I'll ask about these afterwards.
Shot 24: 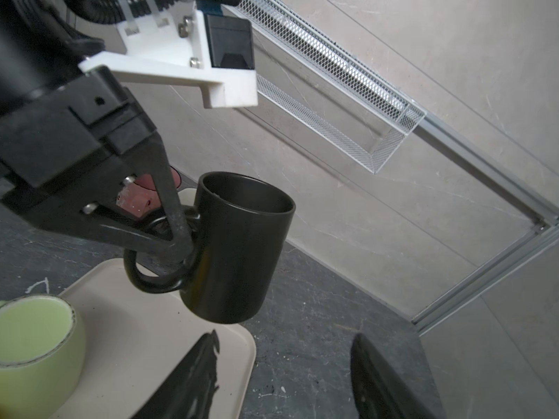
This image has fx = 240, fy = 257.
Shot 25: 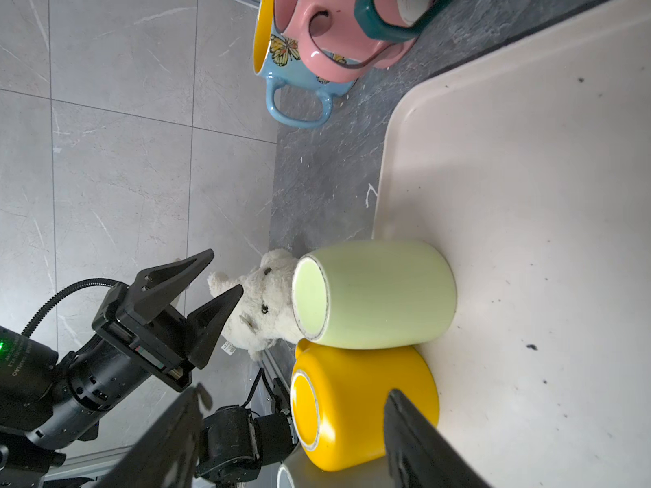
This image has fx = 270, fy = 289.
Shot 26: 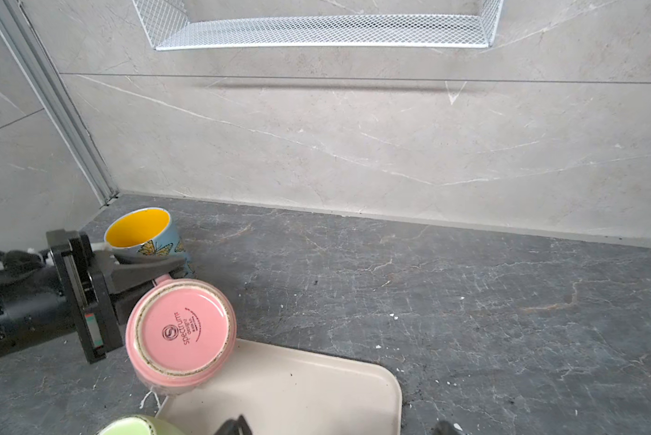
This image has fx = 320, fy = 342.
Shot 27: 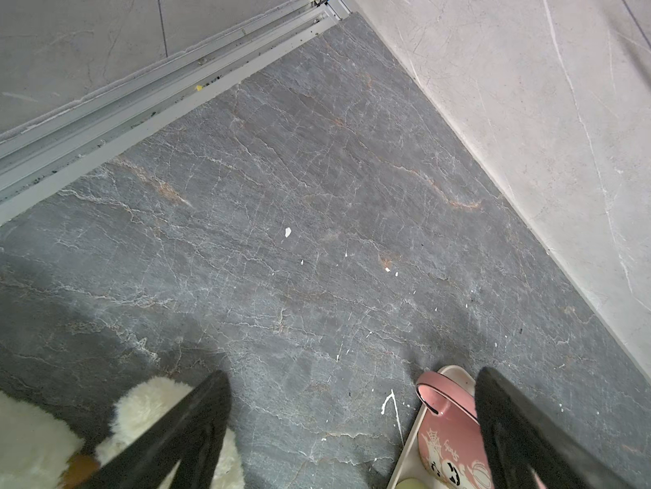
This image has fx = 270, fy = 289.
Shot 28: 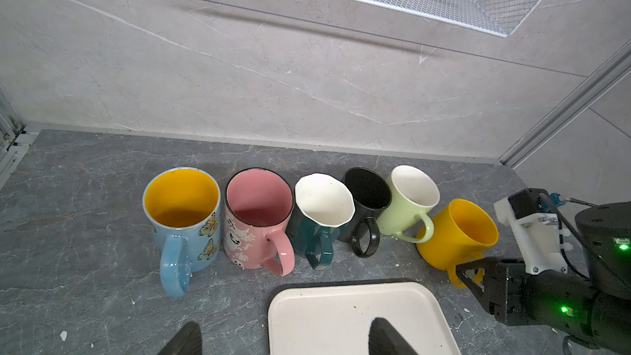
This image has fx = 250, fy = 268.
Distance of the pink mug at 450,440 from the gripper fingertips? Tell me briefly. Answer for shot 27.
24.3 cm, roughly.

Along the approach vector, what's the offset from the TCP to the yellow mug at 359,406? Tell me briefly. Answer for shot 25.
Around 5.9 cm forward.

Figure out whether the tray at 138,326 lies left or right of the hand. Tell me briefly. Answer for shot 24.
Should be left.

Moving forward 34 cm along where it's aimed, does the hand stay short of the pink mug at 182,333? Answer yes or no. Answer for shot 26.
No.

